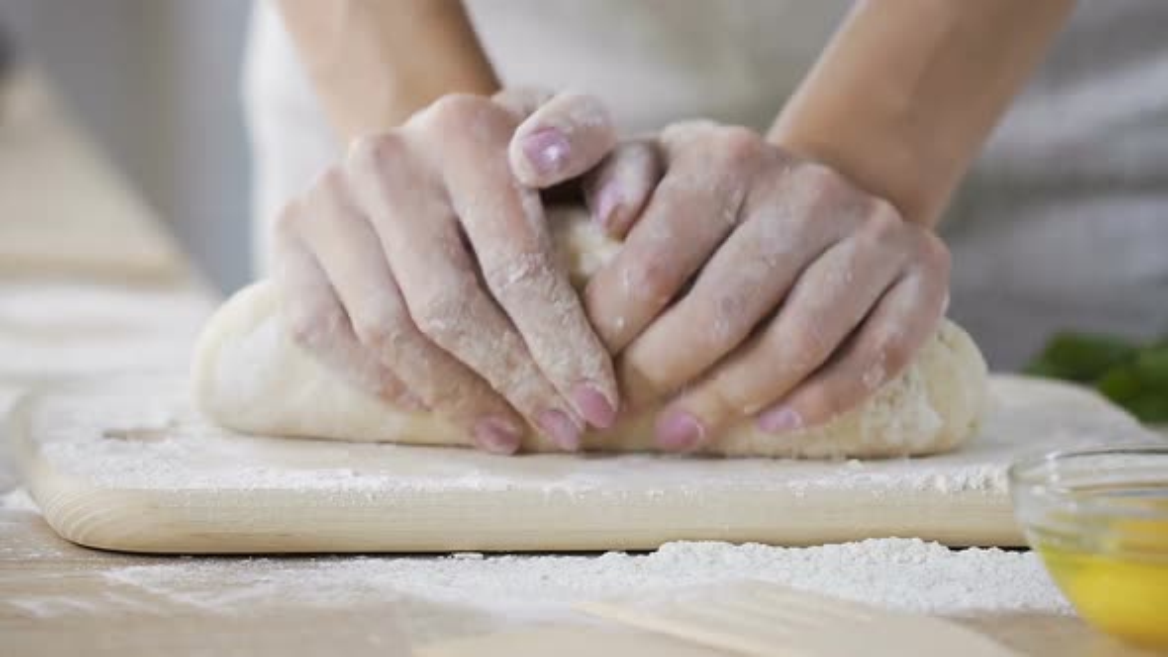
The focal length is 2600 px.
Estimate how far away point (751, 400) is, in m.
0.682
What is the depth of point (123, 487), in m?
0.633
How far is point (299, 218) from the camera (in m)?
0.709
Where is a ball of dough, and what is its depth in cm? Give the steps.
Location: (335, 408)
Endpoints: (193, 373), (982, 408)
Apparent span = √((982 − 193)² + (408 − 373)²) = 790 px
True span ≈ 21.5 cm
Distance from the camera = focal length × true span / apparent span = 2600 × 21.5 / 790 = 70.8 cm
